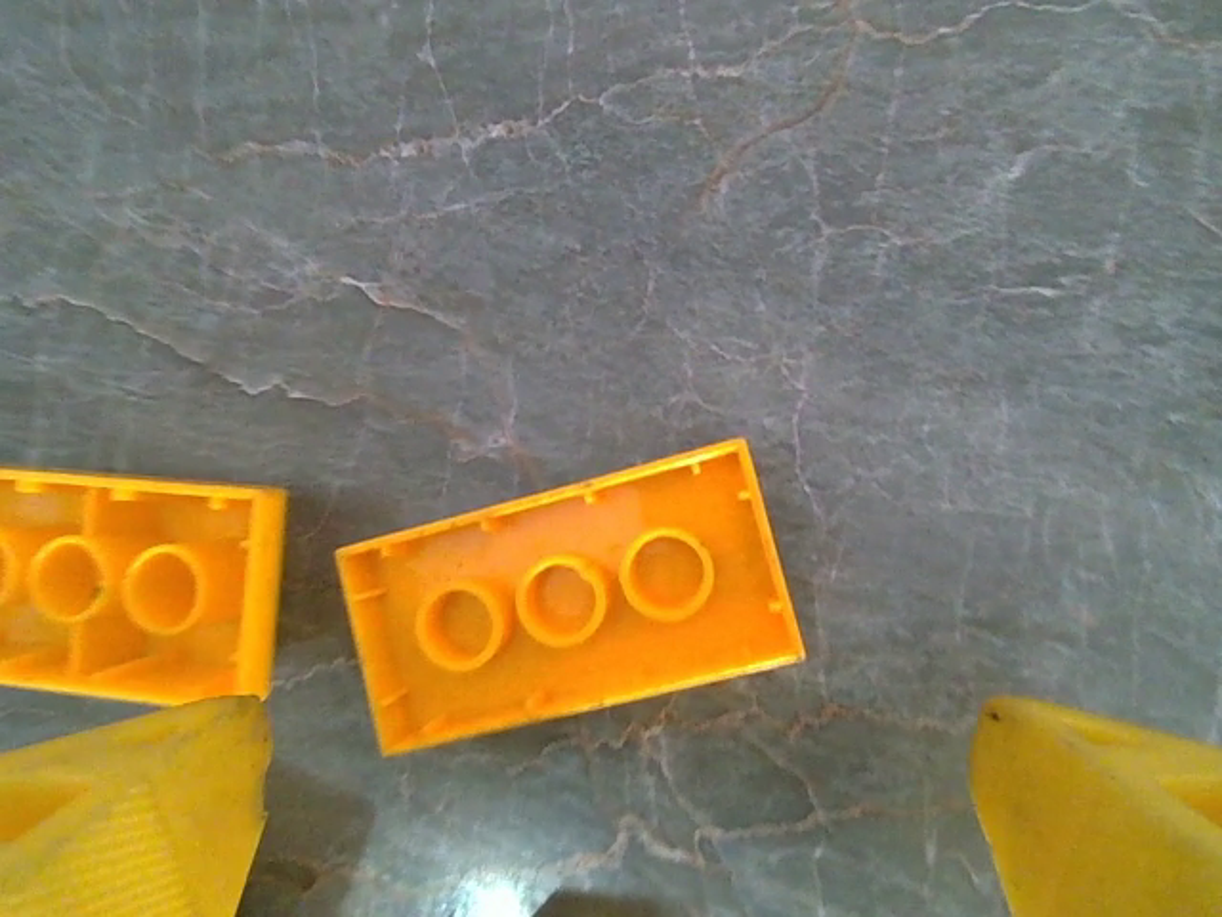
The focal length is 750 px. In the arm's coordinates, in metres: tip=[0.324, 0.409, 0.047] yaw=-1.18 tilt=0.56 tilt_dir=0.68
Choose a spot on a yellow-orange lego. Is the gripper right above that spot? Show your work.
Yellow-orange lego: pixel (631, 583)
Going straight down, the gripper lands at: (637, 706)
Gap right in the picture ≈ 0.000 m
Gap up in the picture ≈ 0.017 m
Picture right, in the arm's axes = (cos(yaw), sin(yaw)) = (cos(-1.18), sin(-1.18)) = (0.381, -0.925)
Picture up, in the arm's axes = (-sin(yaw), cos(yaw)) = (0.925, 0.381)
Move = gap right × picture right + gap up × picture up = 0.000 × (0.381, -0.925) + 0.017 × (0.925, 0.381) = (0.016, 0.006) m
New position = tip + move = (0.324, 0.409) + (0.016, 0.006) = (0.340, 0.415) m
Length of the move = √(0.016² + 0.006²) = 0.017 m
Lined up (within 0.02 m)? 0.017 < 0.02, so yes
